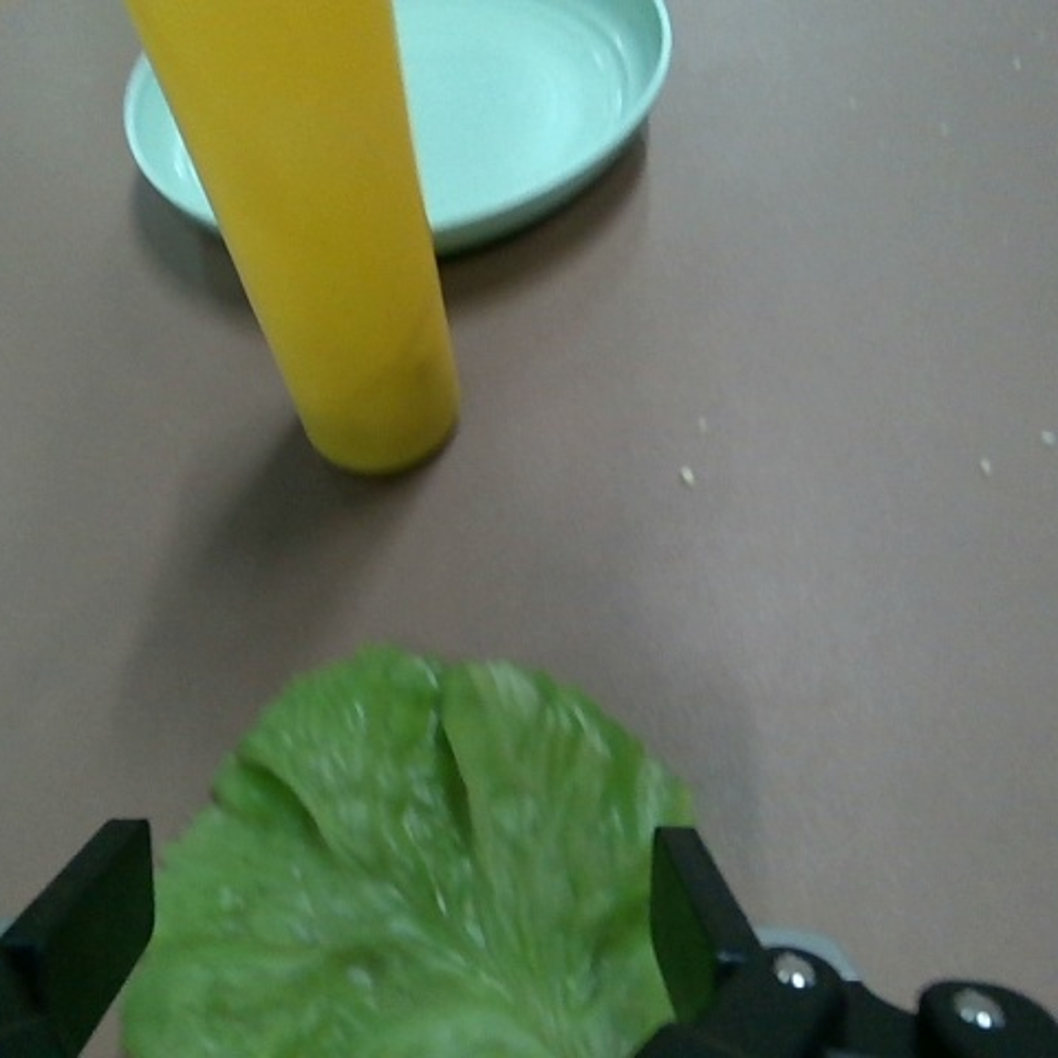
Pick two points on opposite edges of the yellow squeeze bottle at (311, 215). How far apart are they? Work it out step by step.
Actual span: about 4.3 cm
Edges: (230, 249), (417, 172)
Apparent span = sqrt((417 - 230)^2 + (249 - 172)^2) = 202 px
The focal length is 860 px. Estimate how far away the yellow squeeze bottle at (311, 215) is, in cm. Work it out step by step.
Depth = focal length * actual span / apparent span = 860 * 4.3 / 202 = 18.3 cm
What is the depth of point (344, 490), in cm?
24.1
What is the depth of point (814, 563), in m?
0.213
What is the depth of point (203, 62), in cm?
14.2
